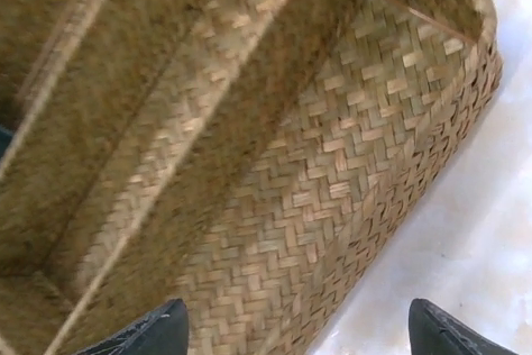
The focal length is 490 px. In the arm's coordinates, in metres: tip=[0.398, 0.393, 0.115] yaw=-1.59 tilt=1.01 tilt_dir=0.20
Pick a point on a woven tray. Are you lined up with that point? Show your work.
Woven tray: pixel (477, 55)
Spot straight below the gripper: (368, 302)
Gap right in the picture ~ 0.055 m
Gap up in the picture ~ 0.094 m
Picture right, in the arm's axes = (cos(yaw), sin(yaw)) = (cos(-1.59), sin(-1.59)) = (-0.019, -1.000)
Picture up, in the arm's axes = (-sin(yaw), cos(yaw)) = (1.000, -0.019)
Move = gap right * picture right + gap up * picture up = 0.055 * (-0.019, -1.000) + 0.094 * (1.000, -0.019) = (0.093, -0.057) m
Goal = tip + move = (0.398, 0.393) + (0.093, -0.057) = (0.491, 0.336) m
Length of the move = sqrt(0.093**2 + (-0.057)**2) = 0.109 m
Lined up (within 0.02 m)? 0.109 >= 0.02, so no
